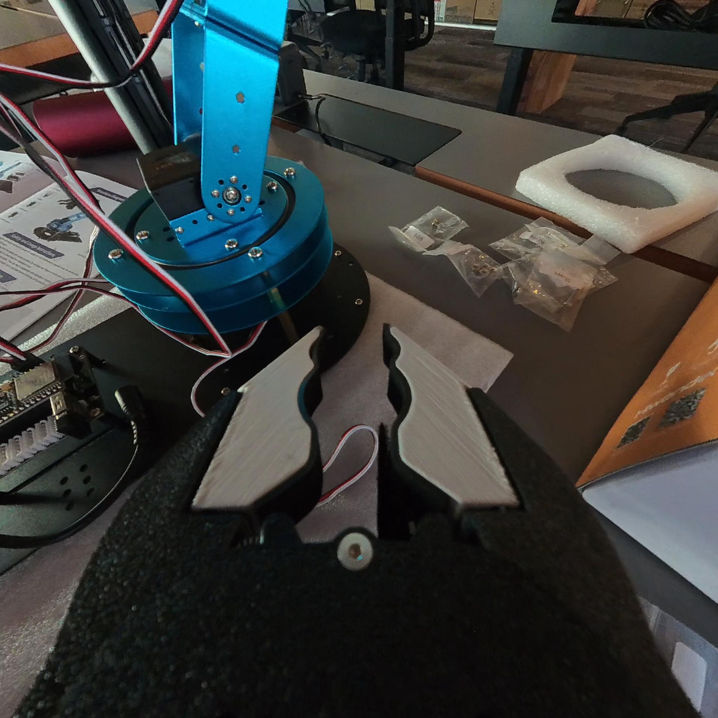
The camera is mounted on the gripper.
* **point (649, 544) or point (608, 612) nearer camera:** point (608, 612)
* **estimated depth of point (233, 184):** 13.3 centimeters
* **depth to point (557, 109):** 189.5 centimeters
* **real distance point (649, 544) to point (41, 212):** 57.4 centimeters
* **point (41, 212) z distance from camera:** 33.5 centimeters
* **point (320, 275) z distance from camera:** 16.8 centimeters
